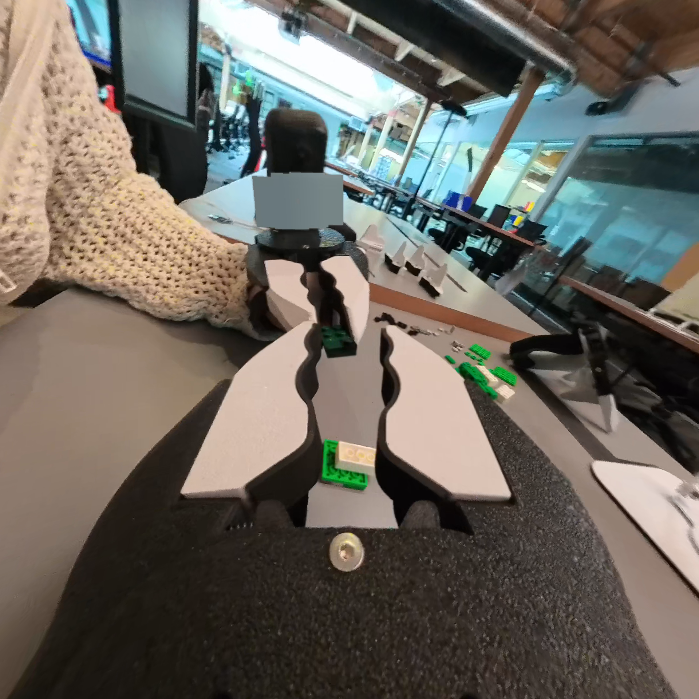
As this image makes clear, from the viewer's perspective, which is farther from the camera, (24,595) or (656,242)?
(656,242)

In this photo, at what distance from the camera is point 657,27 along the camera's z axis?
3.481m

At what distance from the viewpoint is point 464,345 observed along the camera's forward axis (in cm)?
49.0

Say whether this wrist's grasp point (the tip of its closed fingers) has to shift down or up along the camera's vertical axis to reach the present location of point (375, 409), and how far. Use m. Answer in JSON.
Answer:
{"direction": "down", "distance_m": 0.067}

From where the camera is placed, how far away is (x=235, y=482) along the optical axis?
0.064 metres

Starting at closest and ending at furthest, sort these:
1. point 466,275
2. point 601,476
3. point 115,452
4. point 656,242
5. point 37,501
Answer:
point 37,501
point 115,452
point 601,476
point 466,275
point 656,242

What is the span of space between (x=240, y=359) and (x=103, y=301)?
0.135 m

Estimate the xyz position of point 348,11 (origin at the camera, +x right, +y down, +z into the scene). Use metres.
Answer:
(-0.022, -5.746, 4.980)

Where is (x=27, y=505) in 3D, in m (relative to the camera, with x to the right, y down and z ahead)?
(-0.149, 0.072, 0.136)

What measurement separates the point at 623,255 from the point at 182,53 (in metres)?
4.995

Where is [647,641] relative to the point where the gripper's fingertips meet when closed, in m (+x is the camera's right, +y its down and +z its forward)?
(0.189, 0.195, 0.043)

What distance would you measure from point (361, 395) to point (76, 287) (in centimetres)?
28.1

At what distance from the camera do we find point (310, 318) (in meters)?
0.170

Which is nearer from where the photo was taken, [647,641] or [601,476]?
[647,641]

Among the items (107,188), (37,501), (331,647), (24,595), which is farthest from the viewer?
(107,188)

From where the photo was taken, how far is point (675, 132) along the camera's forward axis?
3351mm

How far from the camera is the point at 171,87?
1.710 ft

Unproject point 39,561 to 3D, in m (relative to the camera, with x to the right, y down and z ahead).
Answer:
(-0.130, 0.089, 0.123)

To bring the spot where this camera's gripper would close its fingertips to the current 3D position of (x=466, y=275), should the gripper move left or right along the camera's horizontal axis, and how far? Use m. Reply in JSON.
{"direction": "right", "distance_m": 0.349}

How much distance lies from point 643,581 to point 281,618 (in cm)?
32.7

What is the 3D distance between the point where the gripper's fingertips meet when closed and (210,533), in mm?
102

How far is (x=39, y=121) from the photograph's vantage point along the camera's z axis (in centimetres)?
16.5

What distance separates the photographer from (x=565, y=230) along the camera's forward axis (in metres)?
4.507

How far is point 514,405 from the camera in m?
0.379

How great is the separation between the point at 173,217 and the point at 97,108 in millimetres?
96

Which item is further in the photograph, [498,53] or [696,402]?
[498,53]

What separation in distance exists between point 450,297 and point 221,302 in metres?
0.453
